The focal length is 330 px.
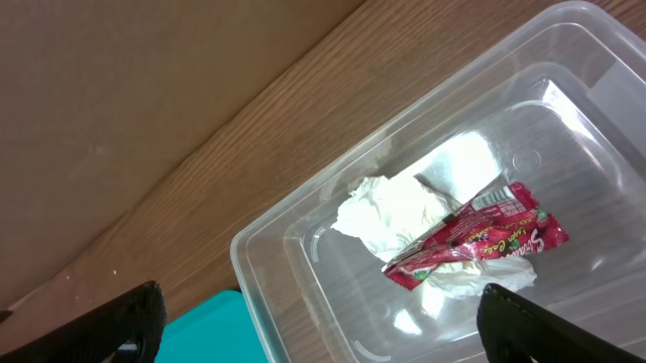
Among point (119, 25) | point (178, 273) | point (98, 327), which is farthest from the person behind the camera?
point (178, 273)

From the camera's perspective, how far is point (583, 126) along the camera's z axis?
0.860 feet

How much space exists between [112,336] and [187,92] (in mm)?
347

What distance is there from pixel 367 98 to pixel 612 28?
8.29 inches

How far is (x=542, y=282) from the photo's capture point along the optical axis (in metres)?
0.269

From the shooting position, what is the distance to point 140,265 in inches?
21.08

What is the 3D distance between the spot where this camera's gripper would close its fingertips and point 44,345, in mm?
62

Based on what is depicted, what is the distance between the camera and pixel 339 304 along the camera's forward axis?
0.355 metres

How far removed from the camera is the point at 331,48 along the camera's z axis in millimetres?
386

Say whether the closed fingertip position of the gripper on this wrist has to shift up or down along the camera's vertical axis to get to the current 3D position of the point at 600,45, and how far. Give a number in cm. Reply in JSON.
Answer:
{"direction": "up", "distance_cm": 11.6}

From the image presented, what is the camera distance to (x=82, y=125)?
0.349 meters

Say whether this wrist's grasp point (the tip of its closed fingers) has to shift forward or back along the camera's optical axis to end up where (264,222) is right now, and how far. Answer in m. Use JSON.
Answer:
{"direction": "forward", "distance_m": 0.196}

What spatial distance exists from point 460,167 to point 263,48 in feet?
0.800

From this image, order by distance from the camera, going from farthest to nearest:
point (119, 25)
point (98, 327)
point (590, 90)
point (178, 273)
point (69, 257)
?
1. point (69, 257)
2. point (178, 273)
3. point (119, 25)
4. point (590, 90)
5. point (98, 327)

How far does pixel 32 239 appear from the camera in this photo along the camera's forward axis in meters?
0.513

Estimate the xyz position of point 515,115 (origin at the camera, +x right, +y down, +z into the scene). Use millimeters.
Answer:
(172, -57, 287)

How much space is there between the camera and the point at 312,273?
37.3cm

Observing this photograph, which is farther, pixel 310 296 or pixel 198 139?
pixel 198 139

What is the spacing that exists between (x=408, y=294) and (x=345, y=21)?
30.8 centimetres

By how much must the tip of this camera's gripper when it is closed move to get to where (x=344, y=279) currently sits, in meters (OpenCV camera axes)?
(0.027, 0.073, 0.259)

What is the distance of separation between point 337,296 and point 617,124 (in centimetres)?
28.7

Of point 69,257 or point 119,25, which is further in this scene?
point 69,257

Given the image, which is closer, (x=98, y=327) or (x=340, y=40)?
(x=98, y=327)

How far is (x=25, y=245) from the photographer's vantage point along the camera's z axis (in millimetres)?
519

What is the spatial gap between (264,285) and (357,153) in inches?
6.56

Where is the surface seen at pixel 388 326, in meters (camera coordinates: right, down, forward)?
(0.069, 0.147, 0.329)

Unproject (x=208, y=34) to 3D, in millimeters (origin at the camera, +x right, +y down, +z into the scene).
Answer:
(-109, -142, 318)
